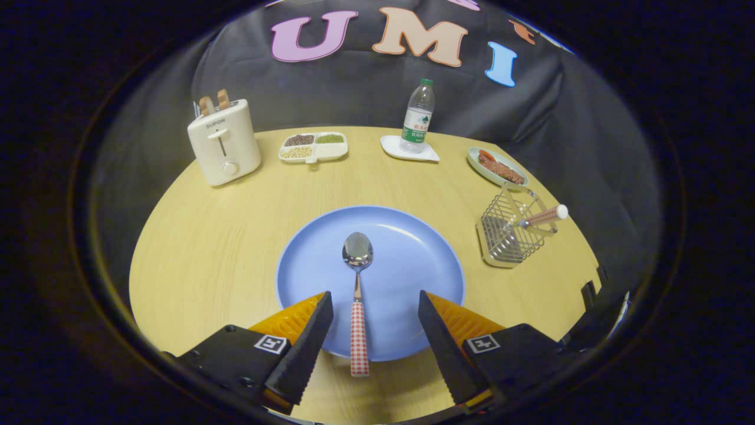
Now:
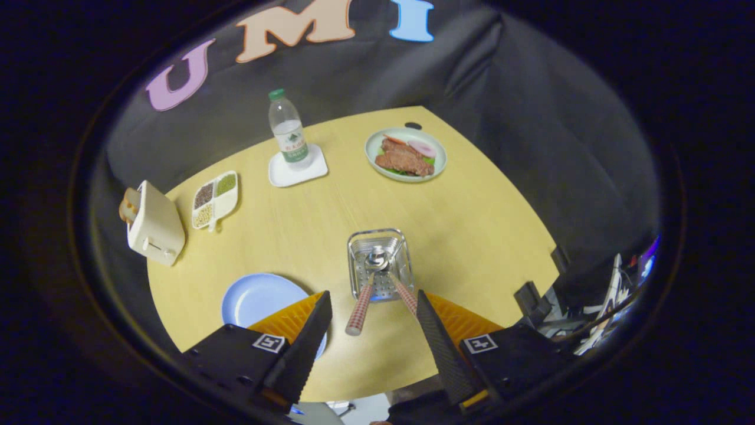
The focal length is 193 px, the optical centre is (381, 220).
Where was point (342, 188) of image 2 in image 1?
[452, 175]
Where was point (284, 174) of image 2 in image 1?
[397, 150]
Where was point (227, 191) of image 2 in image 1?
[333, 143]
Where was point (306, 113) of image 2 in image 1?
hidden
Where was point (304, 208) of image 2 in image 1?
[420, 177]
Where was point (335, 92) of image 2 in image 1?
[437, 111]
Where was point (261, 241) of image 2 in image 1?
[369, 188]
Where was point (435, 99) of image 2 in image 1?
[505, 142]
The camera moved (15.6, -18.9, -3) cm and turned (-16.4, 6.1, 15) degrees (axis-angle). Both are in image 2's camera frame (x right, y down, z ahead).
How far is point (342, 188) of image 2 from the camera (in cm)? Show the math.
Same point in image 1: (452, 175)
Lens distortion: too large to triangulate
Depth by eye ≈ 40.6 cm
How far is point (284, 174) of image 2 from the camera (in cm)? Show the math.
Same point in image 1: (397, 150)
Lens distortion: too large to triangulate
Depth by eye ≈ 40.8 cm
